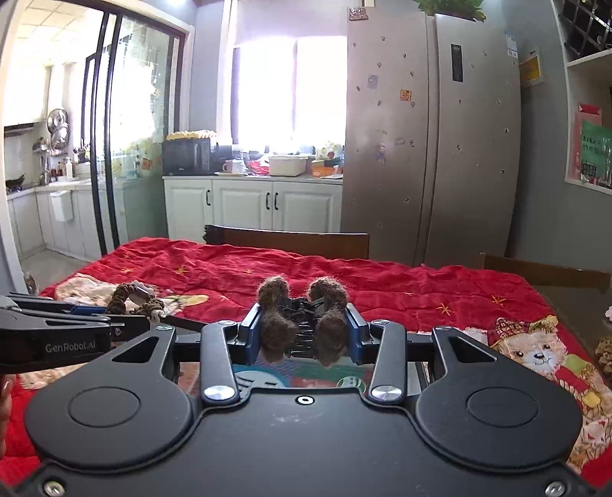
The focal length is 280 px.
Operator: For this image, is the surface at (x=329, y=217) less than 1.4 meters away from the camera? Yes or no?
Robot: No
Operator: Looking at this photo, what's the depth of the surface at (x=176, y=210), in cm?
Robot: It's about 204.3 centimeters away.
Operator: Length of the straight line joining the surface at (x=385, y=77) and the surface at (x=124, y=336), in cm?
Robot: Approximately 138.9 centimeters.
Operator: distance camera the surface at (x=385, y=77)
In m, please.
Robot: Looks like 1.146 meters.
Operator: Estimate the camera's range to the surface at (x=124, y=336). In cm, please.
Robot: I'd say 15.6 centimeters.
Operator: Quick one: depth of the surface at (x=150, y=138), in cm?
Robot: The camera is 194.9 centimeters from the surface at (x=150, y=138).
